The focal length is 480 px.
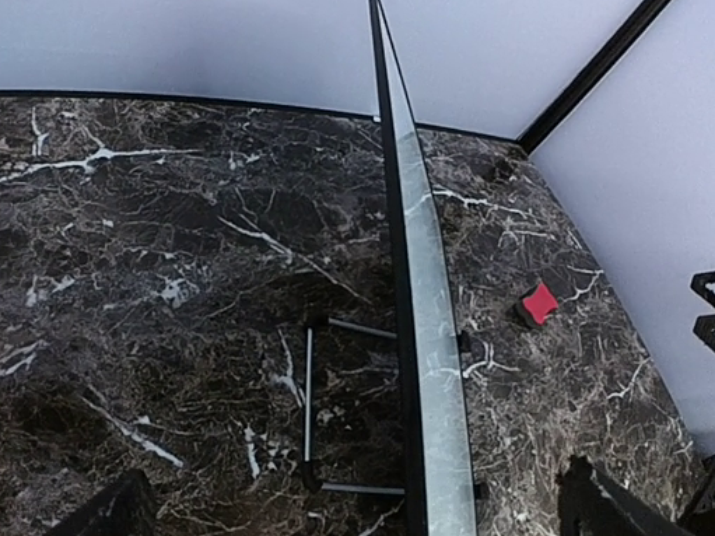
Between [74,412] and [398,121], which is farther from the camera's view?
[74,412]

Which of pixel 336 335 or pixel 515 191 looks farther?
pixel 515 191

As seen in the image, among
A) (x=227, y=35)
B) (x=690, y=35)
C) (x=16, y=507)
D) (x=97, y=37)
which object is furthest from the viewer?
(x=690, y=35)

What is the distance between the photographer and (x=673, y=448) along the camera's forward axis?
594 mm

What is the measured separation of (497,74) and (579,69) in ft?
0.702

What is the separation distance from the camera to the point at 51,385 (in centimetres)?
28.2

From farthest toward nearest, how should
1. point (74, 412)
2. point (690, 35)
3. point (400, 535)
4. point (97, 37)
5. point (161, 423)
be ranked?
1. point (690, 35)
2. point (97, 37)
3. point (400, 535)
4. point (161, 423)
5. point (74, 412)

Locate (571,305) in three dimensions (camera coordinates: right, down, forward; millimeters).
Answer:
(312, 57, 653)

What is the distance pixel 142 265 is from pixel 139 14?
269 mm

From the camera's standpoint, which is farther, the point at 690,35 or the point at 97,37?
the point at 690,35

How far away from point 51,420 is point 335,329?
253 mm

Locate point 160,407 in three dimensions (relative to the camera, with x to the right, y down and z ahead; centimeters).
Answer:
(-14.1, 10.2, 31.7)

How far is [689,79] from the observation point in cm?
65.7

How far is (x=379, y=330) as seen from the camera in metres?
0.454

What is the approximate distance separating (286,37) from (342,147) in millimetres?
156

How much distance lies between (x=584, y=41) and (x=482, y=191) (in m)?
0.366

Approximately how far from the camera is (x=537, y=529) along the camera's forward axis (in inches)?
16.01

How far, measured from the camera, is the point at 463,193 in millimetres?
675

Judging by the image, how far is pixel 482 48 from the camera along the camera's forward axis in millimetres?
664

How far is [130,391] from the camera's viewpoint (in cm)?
31.2

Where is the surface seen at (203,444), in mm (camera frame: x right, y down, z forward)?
(-110, 128, 318)

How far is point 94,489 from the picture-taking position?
261 mm

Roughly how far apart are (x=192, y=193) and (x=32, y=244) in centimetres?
16.2
